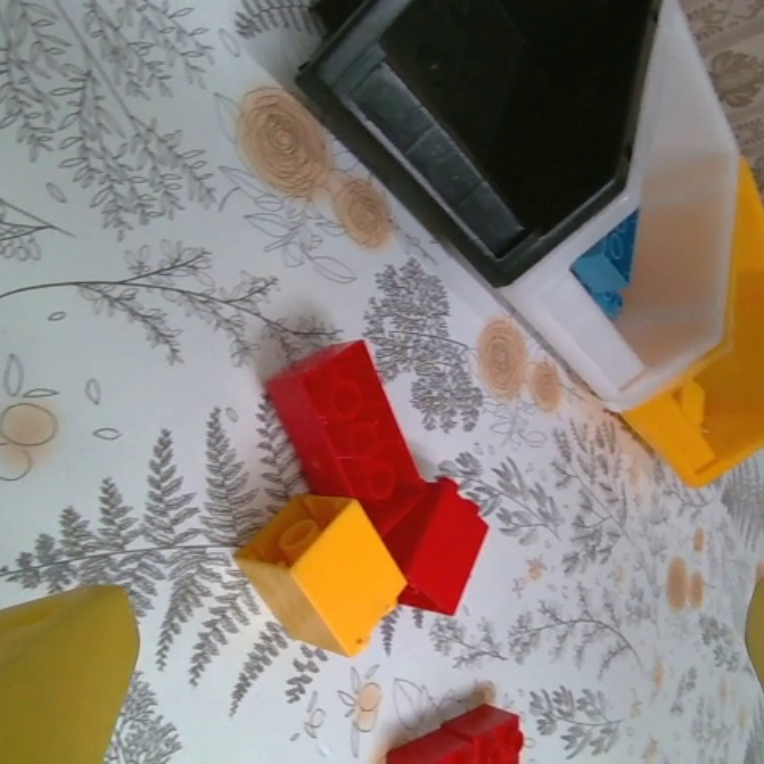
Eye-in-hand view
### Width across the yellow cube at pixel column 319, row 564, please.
0.048 metres.

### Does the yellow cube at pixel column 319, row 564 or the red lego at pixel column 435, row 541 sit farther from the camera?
The red lego.

